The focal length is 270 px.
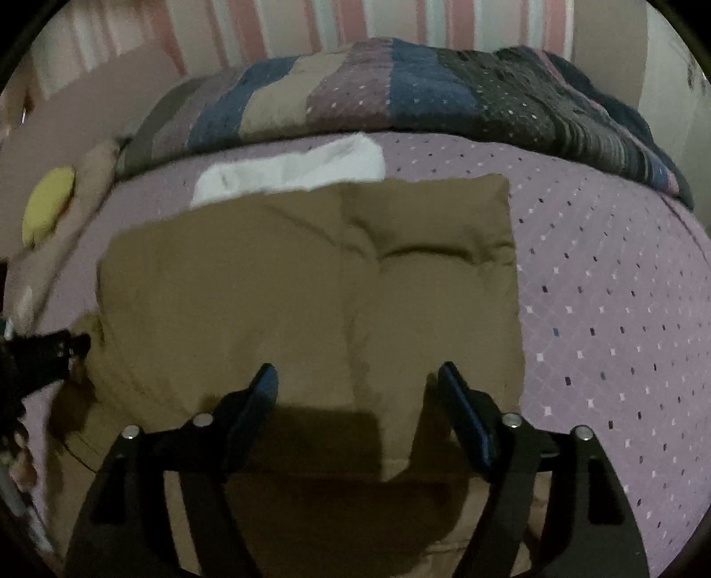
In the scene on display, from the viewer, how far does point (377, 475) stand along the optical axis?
12.0cm

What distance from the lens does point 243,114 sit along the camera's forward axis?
18.57 inches

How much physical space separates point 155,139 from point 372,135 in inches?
24.08

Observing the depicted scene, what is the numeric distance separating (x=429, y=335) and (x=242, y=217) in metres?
0.151

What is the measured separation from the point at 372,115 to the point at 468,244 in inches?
15.01

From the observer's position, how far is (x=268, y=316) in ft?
0.520

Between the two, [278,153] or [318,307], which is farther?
[278,153]

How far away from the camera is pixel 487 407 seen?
8.3 cm

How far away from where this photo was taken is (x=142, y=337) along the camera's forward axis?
5.86 inches

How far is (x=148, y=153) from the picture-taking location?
53.2cm

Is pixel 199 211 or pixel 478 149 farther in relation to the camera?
pixel 478 149

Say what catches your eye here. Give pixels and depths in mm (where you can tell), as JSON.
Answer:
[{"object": "lilac dotted bedsheet", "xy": [600, 311]}, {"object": "striped patchwork quilt", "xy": [400, 94], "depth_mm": 405}]

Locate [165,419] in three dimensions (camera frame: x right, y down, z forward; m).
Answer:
(-0.123, 0.081, 0.131)

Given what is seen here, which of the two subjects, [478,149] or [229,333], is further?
[478,149]

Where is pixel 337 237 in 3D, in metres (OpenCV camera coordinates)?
(-0.013, -0.037, 0.183)

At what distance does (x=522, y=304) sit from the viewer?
239mm

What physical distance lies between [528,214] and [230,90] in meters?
0.804

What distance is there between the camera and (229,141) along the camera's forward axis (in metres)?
0.499
